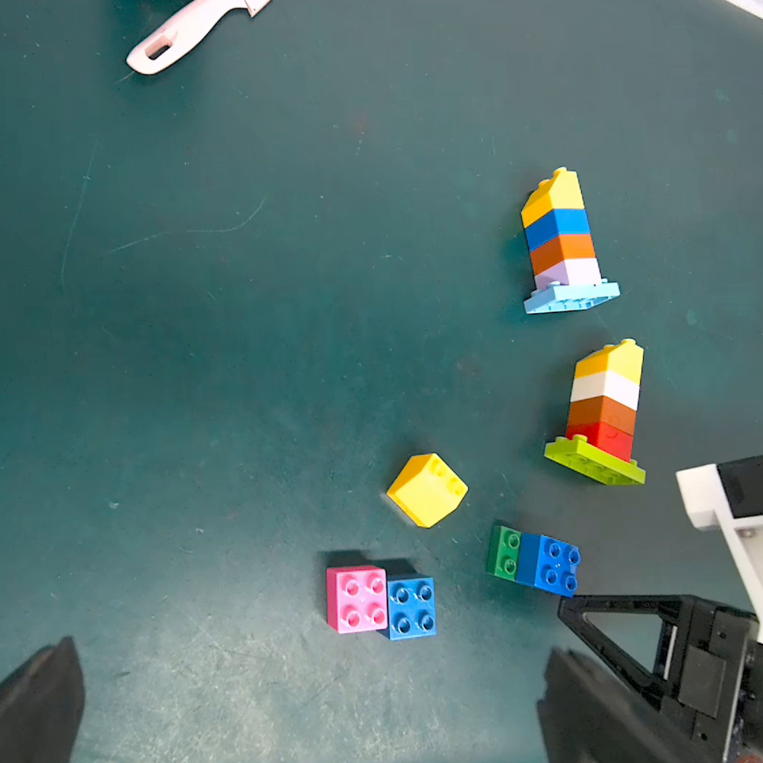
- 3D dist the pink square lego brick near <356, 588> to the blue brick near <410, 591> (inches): 1.4
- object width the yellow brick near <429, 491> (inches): 1.5
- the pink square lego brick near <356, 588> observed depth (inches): 11.2
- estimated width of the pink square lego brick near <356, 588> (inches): 1.4
